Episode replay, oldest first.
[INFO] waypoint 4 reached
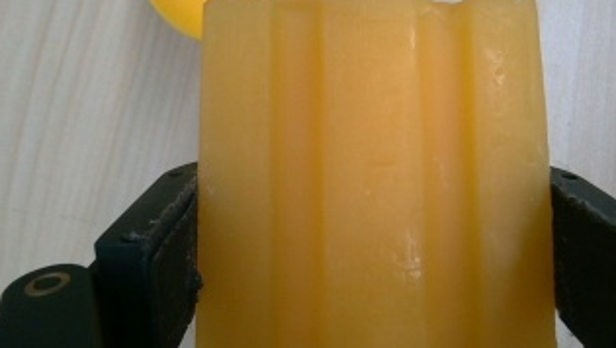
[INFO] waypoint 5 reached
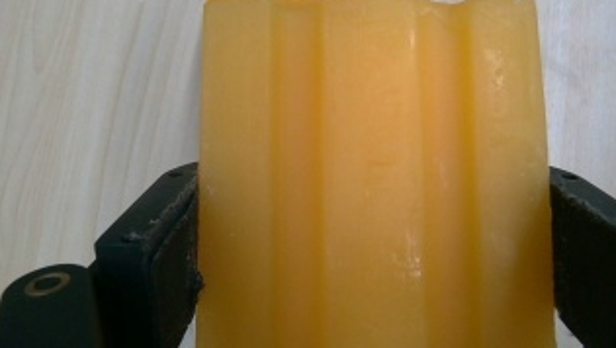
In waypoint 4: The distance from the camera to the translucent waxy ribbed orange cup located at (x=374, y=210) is 0.08 m.
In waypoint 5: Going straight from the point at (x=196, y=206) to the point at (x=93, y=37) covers 0.20 m.
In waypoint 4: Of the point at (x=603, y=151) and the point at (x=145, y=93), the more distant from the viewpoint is the point at (x=145, y=93).
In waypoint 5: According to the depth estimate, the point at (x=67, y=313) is 0.06 m from the camera.
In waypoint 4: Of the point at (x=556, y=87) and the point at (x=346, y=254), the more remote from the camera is the point at (x=556, y=87).
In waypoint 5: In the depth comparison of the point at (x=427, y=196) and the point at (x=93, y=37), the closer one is the point at (x=427, y=196).
